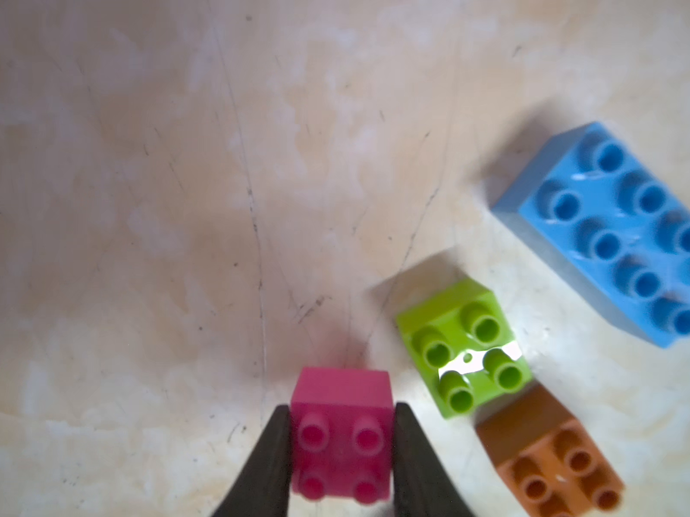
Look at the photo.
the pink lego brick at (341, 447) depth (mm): 87
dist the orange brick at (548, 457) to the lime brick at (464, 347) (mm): 47
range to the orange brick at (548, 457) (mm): 98
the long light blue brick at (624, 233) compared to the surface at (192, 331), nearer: long light blue brick at (624, 233)
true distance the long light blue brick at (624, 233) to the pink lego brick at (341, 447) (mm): 103
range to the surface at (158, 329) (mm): 118
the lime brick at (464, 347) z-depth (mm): 93
